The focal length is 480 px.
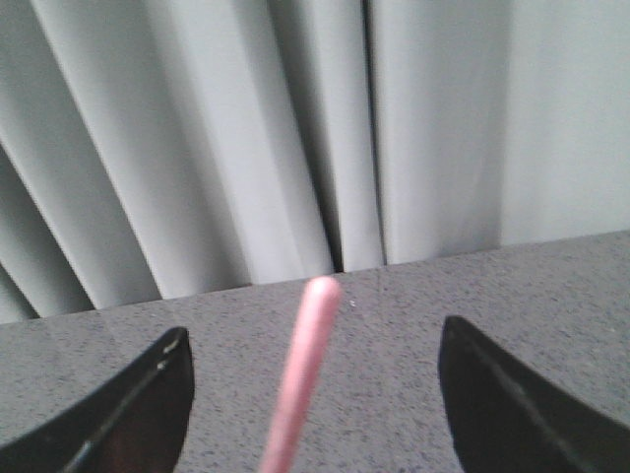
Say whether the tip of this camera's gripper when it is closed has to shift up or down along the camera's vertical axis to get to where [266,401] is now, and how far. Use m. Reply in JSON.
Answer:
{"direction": "down", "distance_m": 0.100}

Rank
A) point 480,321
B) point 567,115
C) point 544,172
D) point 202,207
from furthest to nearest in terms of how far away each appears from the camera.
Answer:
point 202,207 → point 544,172 → point 567,115 → point 480,321

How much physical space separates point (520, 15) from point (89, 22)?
0.342 metres

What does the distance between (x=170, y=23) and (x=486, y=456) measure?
0.403 meters

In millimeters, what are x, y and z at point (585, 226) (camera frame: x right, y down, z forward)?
(257, 1, 460)

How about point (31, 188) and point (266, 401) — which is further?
point (31, 188)

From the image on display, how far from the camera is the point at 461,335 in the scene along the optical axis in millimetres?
101

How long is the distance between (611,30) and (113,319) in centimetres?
51.5

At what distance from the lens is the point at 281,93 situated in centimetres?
40.4

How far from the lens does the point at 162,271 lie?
0.500 meters

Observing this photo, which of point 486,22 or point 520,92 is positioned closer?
point 486,22

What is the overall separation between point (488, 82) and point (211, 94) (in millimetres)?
236

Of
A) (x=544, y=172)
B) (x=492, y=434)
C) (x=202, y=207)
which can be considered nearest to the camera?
(x=492, y=434)

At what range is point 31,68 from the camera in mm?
427

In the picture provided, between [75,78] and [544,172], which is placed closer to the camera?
[75,78]

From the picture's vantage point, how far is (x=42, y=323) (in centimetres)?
52.9

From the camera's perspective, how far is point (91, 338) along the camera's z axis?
0.484 metres

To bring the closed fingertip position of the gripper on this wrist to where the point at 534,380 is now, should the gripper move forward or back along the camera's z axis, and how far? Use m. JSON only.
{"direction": "back", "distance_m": 0.034}

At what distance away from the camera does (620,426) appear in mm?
69

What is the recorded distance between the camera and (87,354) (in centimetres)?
46.6

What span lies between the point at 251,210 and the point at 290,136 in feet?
0.283

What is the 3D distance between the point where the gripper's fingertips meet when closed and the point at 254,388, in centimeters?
28.4

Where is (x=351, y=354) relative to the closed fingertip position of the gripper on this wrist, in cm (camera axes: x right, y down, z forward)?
(2.9, 7.1, 27.1)

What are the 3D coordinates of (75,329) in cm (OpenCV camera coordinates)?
(-24.4, 10.8, 50.3)

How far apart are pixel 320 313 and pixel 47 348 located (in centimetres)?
46.2

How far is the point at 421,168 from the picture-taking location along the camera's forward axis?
0.427 metres

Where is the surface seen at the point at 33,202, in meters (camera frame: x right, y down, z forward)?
(-0.287, -0.023, 0.505)
